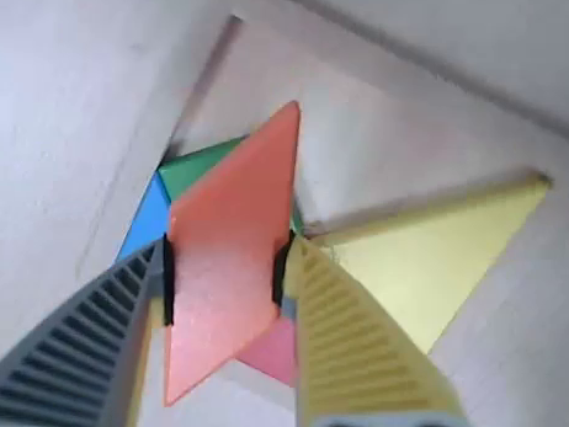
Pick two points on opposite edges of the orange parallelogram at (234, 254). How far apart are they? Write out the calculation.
True size ~ 2.3 cm
Endpoints: (172, 247), (275, 259)
Apparent size = sqrt((275 - 172)**2 + (259 - 247)**2) = 104 px
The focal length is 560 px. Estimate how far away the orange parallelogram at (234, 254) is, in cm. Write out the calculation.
Depth = focal length * true size / apparent size = 560 * 2.3 / 104 = 12.4 cm
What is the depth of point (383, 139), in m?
0.166
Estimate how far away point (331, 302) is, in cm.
10.6
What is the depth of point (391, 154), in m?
0.166
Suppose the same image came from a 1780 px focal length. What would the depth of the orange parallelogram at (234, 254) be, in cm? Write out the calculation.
Depth = focal length * true size / apparent size = 1780 * 2.3 / 104 = 39.4 cm
